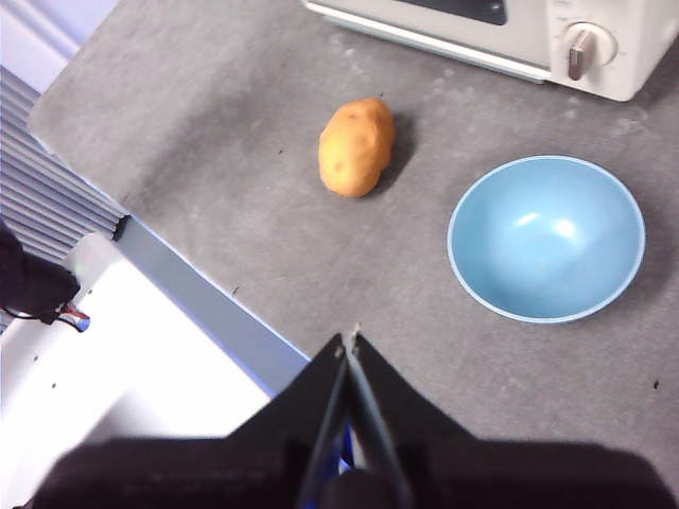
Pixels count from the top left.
Input: Given the gripper's current pointing direction, how far ahead of the fingertips is the blue bowl at pixel (546, 235)? Reply in plain English.
Output: The axial distance from the jaws to the blue bowl at pixel (546, 235) is 24 cm.
Input: How far must the arm move sideways so the gripper is aligned with the blue bowl at pixel (546, 235)? Reply in plain English.
Output: Centering the tool tip on the blue bowl at pixel (546, 235) calls for a sideways translation of 15 cm right.
Input: in gripper frame, up/down to the tan-orange potato at pixel (355, 145)? Reply in plain English.
Output: The gripper's vertical error to the tan-orange potato at pixel (355, 145), expressed in its own frame, is 1 cm up.
Input: Along the approach direction, how far is the tan-orange potato at pixel (355, 145) past the fingertips? Reply in plain English.
Output: In the gripper's forward direction, the gap from the tips to the tan-orange potato at pixel (355, 145) measures 31 cm.
